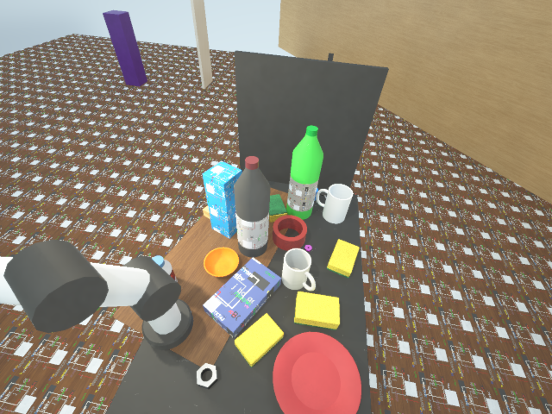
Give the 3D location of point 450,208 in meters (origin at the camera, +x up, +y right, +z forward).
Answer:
(-0.010, 1.346, 2.038)

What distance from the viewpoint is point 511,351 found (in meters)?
1.312

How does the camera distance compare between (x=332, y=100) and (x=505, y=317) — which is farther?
(x=505, y=317)

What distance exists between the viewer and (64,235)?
5.462ft

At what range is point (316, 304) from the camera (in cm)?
64.4

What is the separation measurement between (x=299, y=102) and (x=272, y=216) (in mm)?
468

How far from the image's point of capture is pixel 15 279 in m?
0.318

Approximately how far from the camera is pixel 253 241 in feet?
2.361

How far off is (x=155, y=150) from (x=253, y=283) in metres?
2.103

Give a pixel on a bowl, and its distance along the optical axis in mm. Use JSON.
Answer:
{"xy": [221, 261], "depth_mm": 751}

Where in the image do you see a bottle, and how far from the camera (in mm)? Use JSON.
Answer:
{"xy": [304, 175], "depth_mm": 757}

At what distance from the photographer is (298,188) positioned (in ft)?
2.610

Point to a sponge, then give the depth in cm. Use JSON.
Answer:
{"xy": [259, 340], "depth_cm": 58.7}

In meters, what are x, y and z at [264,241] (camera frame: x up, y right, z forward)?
(-0.098, -0.033, 0.746)

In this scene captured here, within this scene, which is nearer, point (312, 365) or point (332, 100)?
point (312, 365)

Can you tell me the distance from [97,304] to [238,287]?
1.129 feet

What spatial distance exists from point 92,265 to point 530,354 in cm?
189.4

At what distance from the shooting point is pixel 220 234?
827mm

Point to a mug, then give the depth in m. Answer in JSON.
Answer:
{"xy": [334, 204], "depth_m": 0.834}

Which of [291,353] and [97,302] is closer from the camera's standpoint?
[97,302]

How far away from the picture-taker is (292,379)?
55.8 centimetres
